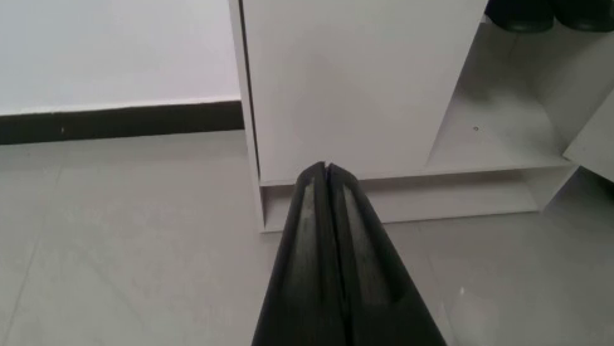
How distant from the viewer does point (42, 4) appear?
21.53 inches

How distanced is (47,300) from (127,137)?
0.975 feet

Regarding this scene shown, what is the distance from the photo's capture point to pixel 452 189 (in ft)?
2.12

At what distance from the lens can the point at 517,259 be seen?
603 millimetres

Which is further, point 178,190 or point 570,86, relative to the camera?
point 178,190

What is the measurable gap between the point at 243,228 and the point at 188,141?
0.20 meters

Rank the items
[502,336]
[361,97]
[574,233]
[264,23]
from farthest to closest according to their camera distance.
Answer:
[574,233], [502,336], [361,97], [264,23]

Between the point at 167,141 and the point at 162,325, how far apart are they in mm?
321

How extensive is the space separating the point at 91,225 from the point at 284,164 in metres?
0.33

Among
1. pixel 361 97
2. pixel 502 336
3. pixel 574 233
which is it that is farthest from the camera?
pixel 574 233

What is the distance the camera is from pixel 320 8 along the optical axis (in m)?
0.36

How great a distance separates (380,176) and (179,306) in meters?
0.32

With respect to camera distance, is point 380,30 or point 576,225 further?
point 576,225

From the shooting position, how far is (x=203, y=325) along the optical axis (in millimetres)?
516

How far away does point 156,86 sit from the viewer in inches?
25.90

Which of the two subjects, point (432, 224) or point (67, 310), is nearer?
point (67, 310)

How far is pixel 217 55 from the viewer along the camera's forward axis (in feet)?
2.09

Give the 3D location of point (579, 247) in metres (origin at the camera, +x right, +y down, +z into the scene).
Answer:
(0.410, 0.112, 0.621)

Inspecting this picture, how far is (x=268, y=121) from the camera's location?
1.453 feet

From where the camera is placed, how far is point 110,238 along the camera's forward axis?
1.933ft

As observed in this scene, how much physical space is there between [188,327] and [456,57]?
1.464ft

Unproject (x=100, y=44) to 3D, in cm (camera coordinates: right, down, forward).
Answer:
(-30.6, -18.9, 59.7)

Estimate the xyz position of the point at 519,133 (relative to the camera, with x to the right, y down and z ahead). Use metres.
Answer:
(0.290, -0.053, 0.574)
